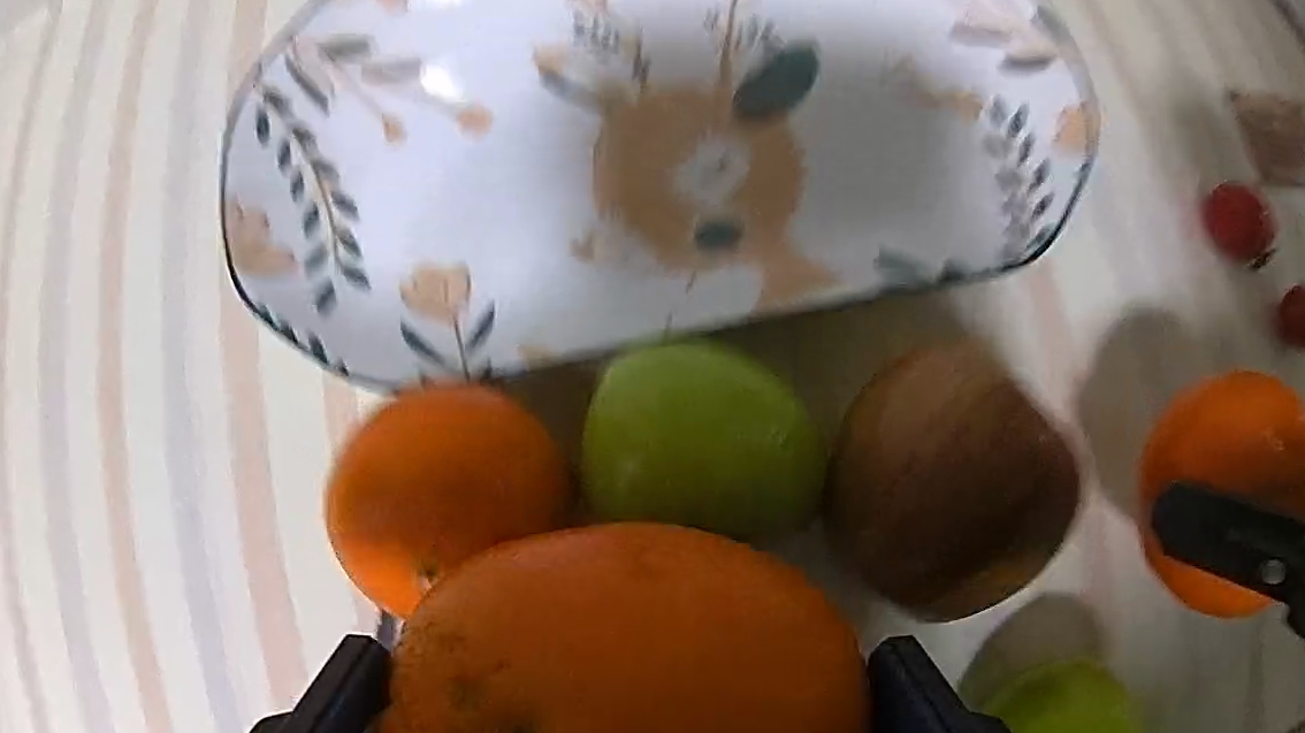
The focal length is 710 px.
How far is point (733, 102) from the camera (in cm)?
20.5
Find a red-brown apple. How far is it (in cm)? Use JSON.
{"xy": [951, 485], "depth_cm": 15.1}
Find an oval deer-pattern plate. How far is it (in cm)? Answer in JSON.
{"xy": [505, 173], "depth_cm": 20.6}
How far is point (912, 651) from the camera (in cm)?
10.3
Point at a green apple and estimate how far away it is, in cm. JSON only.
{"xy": [696, 445], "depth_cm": 16.0}
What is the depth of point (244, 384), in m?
0.215
